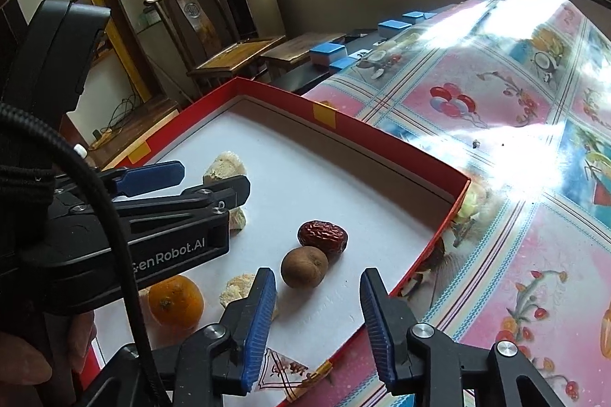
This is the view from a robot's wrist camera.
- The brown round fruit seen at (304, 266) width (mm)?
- 25 mm
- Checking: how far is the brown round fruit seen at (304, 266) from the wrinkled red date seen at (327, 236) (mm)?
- 23 mm
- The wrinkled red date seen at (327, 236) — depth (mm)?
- 157 mm
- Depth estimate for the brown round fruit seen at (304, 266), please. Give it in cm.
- 14.4 cm
